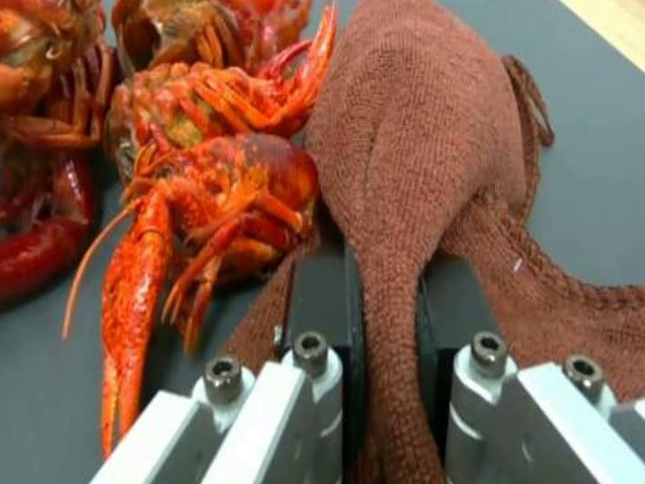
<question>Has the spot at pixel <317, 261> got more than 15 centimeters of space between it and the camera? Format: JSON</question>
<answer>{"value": false}</answer>
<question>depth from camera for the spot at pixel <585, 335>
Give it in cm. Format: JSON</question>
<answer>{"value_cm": 14.2}</answer>
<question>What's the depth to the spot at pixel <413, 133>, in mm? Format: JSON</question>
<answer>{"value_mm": 123}</answer>
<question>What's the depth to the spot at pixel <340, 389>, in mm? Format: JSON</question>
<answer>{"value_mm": 87}</answer>
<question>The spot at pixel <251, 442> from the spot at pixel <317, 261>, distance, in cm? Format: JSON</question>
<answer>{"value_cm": 5.1}</answer>
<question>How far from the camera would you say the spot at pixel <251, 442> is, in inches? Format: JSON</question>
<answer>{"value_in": 2.7}</answer>
